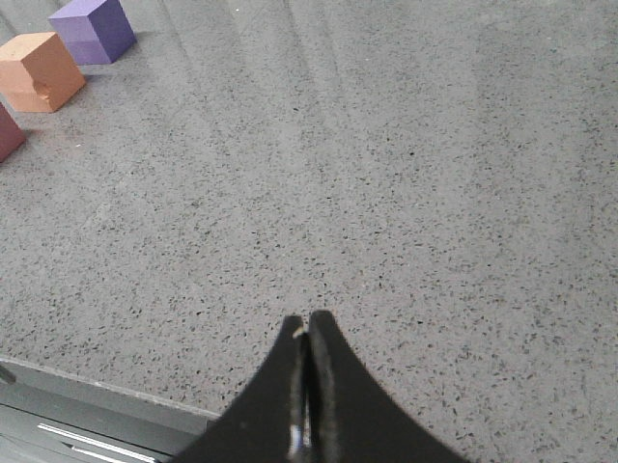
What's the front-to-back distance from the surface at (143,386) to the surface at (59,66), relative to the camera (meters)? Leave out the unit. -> 0.250
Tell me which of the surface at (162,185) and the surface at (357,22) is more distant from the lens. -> surface at (357,22)
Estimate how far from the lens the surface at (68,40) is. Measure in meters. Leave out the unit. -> 0.579
